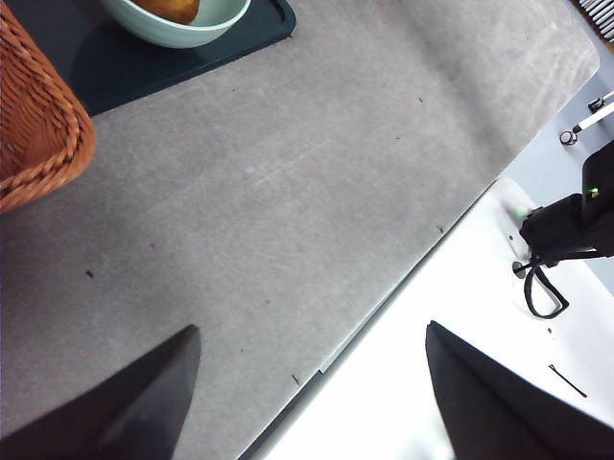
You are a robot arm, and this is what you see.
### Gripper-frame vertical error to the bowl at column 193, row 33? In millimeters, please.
93 up

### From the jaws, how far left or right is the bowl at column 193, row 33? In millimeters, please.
85 left

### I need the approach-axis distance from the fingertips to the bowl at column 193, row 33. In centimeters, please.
22.8

